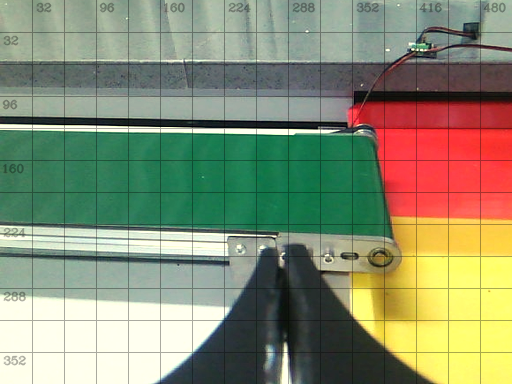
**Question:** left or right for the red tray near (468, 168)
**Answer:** Right

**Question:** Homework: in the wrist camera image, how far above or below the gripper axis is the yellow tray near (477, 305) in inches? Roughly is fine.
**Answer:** 5 inches down

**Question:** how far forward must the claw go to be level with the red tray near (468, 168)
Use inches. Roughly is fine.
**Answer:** About 14 inches

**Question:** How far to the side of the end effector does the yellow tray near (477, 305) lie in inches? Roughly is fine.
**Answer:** 5 inches right

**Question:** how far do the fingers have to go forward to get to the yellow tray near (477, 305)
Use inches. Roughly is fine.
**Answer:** About 6 inches

